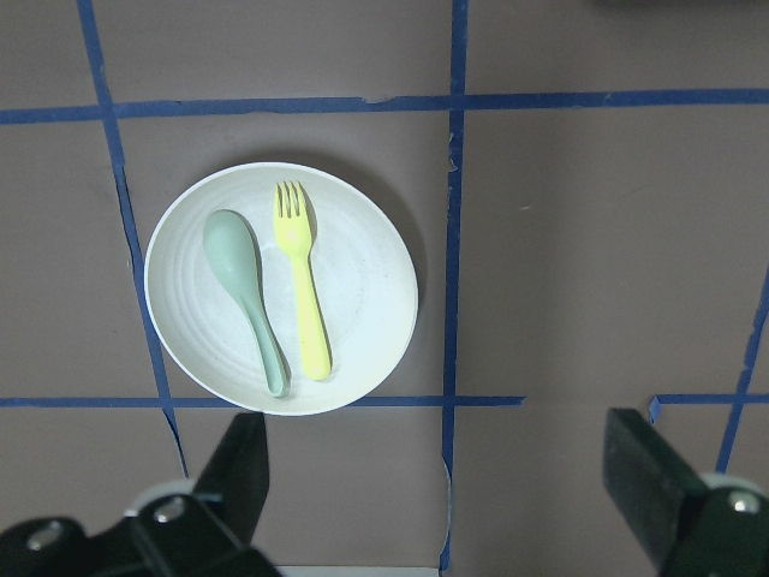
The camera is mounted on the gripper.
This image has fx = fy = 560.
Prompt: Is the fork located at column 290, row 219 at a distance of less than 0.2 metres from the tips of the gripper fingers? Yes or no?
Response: no

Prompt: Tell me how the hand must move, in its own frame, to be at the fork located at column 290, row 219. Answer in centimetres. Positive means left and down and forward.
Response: [9.0, -3.6, 24.5]

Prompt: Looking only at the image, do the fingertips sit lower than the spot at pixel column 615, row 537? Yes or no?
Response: no

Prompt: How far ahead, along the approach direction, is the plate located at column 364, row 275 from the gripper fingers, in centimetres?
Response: 26.6

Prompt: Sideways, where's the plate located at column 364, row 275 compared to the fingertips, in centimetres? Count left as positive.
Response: 4.0

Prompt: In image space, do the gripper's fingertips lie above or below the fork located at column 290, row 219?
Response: below

